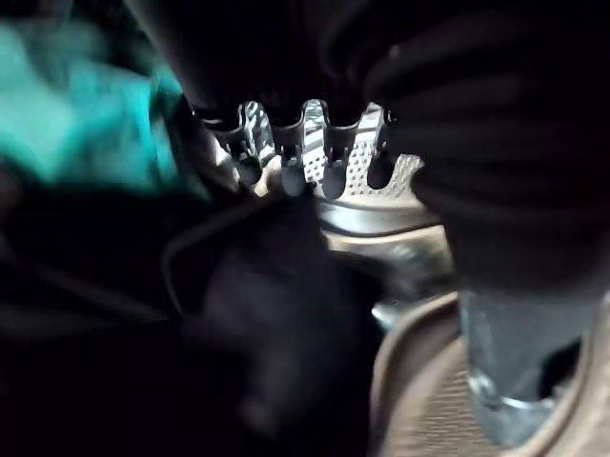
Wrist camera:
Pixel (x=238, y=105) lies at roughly 9.6 cm from the camera.
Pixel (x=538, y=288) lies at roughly 6.9 cm from the camera.
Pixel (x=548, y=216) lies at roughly 5.8 cm from the camera.
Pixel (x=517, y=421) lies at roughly 10.5 cm from the camera.
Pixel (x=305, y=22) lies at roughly 7.1 cm from the camera.
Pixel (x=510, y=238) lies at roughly 6.4 cm from the camera.
